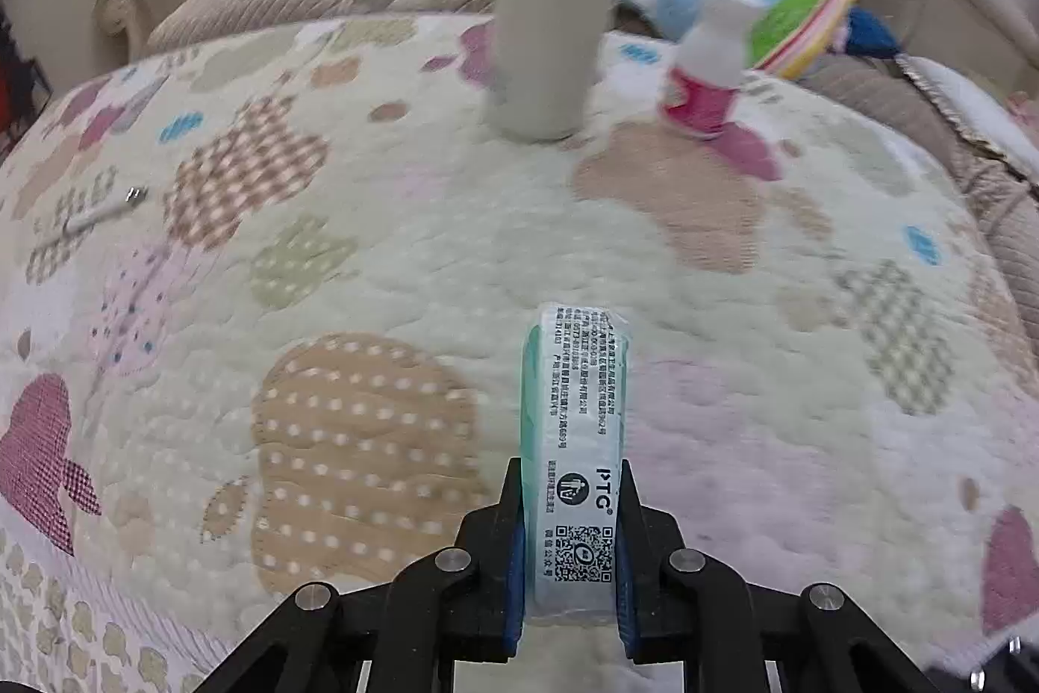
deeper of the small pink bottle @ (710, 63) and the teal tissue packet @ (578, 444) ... the small pink bottle
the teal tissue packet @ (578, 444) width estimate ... 0.8 in
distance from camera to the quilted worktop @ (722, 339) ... 8.1 in
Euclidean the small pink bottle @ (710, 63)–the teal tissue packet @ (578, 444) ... 10.2 in
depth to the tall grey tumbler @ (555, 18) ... 7.1 in
